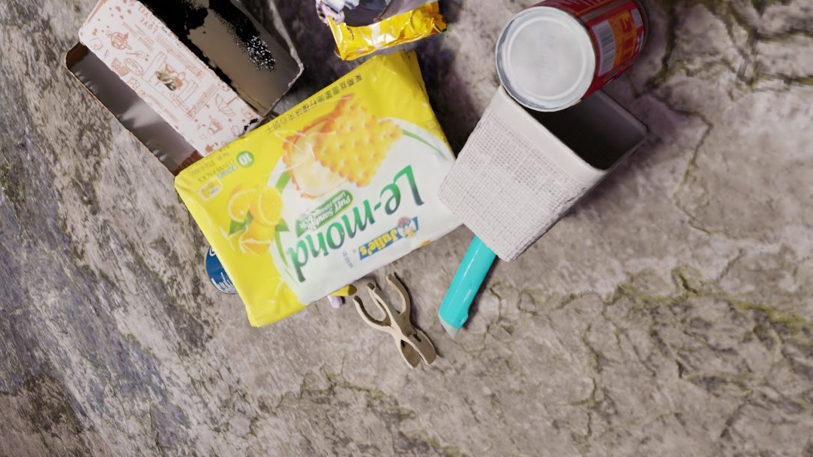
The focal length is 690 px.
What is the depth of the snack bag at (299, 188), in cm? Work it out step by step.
Edges: (215, 253), (439, 126)
True size: about 22.4 cm
Size in pixels = sqrt((439 - 215)^2 + (253 - 126)^2) = 257 px
Distance from the camera = focal length * true size / size in pixels = 690 * 22.4 / 257 = 60.1 cm
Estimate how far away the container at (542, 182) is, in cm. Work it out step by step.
Edges: (468, 228), (605, 92)
True size: about 14.0 cm
Size in pixels = sqrt((605 - 468)^2 + (228 - 92)^2) = 193 px
Distance from the camera = focal length * true size / size in pixels = 690 * 14.0 / 193 = 50.1 cm
